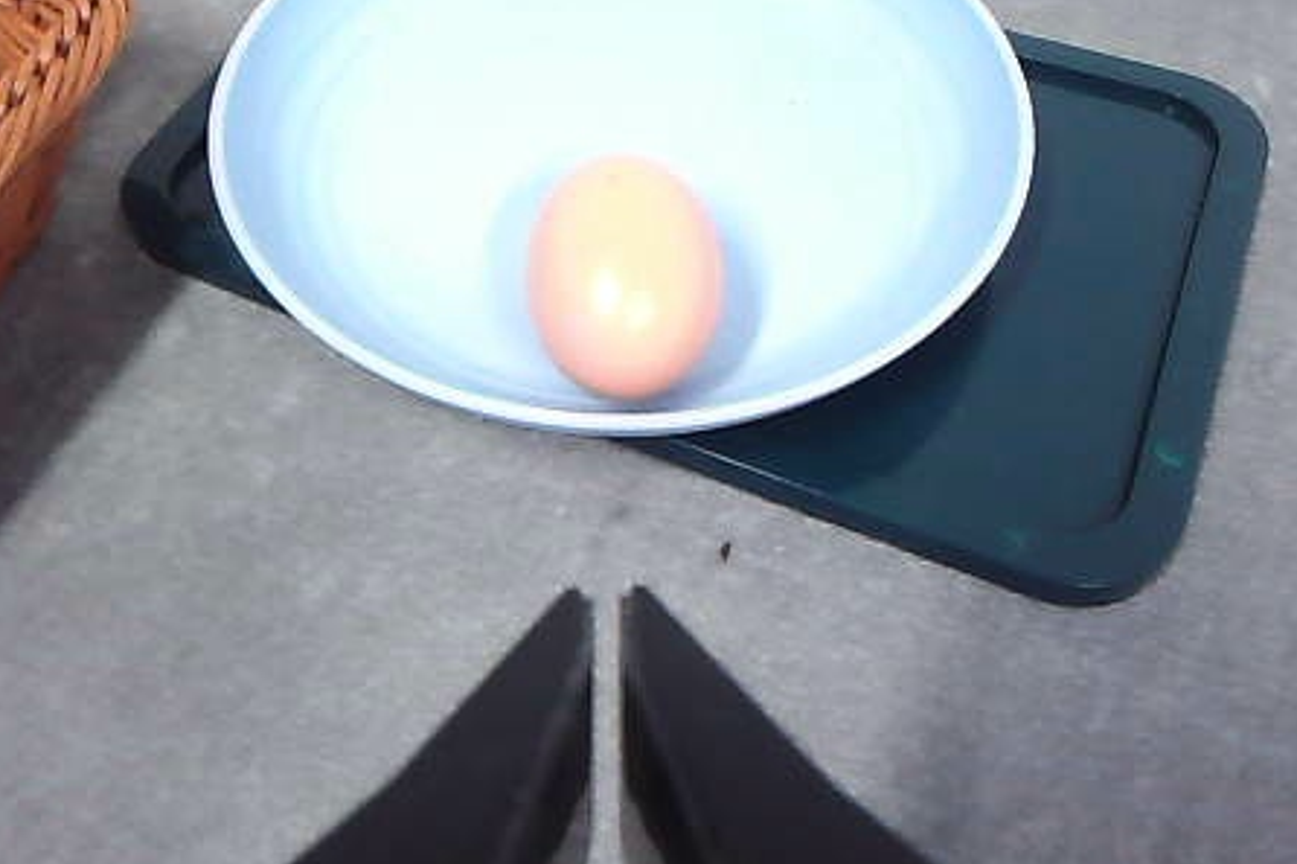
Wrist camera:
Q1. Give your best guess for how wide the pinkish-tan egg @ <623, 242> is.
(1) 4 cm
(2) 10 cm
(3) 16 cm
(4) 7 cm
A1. (1) 4 cm

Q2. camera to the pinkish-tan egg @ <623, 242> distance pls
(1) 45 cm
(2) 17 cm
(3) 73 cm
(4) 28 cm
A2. (4) 28 cm

